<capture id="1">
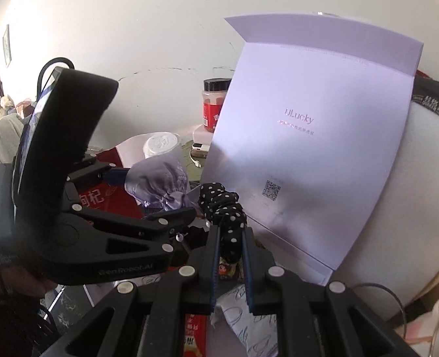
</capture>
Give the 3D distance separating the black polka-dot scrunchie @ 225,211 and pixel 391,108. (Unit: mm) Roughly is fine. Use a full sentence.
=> Going straight from the black polka-dot scrunchie @ 225,211 to pixel 391,108 covers 187 mm.
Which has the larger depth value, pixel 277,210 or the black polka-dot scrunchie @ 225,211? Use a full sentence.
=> Of pixel 277,210 and the black polka-dot scrunchie @ 225,211, the camera is farther from pixel 277,210.
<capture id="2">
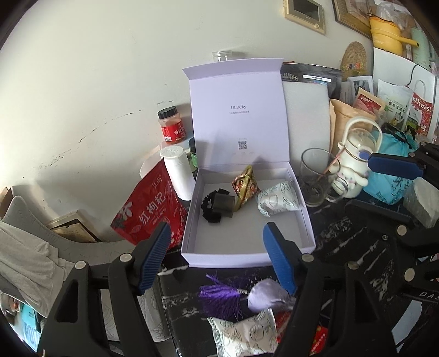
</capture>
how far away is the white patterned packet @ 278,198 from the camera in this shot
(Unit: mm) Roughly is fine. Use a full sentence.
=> From the lens, the white patterned packet @ 278,198 is about 307 mm away.
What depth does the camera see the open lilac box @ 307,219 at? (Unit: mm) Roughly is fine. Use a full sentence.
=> Seen from the camera, the open lilac box @ 307,219 lies at a depth of 269 mm.
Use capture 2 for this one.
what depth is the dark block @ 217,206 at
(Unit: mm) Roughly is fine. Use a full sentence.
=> The z-distance from the camera to the dark block @ 217,206 is 340 mm.
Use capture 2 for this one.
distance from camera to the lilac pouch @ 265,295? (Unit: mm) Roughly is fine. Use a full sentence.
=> In camera coordinates, the lilac pouch @ 265,295 has a depth of 192 mm.
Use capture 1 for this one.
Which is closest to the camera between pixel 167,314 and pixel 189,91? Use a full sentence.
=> Weighing pixel 167,314 against pixel 189,91 for camera distance, the nearer is pixel 167,314.
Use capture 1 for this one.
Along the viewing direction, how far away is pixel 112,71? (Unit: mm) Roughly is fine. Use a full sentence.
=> Pixel 112,71 sits 487 mm from the camera.
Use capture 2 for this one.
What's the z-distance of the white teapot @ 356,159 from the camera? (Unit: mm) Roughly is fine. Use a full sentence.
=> The white teapot @ 356,159 lies at roughly 262 mm from the camera.
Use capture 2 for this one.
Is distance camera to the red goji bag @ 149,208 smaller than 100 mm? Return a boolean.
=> False
